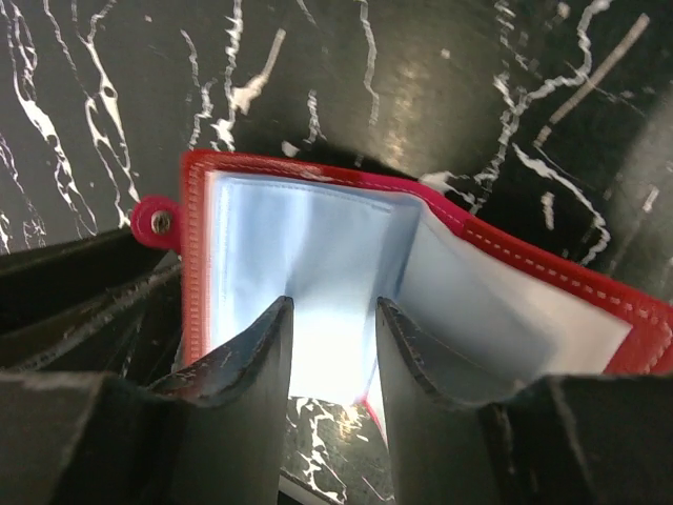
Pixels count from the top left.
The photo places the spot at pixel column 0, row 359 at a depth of 0.120 m.
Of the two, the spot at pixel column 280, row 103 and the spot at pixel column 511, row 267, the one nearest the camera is the spot at pixel column 511, row 267.
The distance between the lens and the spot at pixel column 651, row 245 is 0.113 m.
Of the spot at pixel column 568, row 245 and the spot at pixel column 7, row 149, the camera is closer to the spot at pixel column 568, row 245.
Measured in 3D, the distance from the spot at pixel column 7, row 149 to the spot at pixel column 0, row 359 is 0.183 m.
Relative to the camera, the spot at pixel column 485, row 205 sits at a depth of 0.130 m.
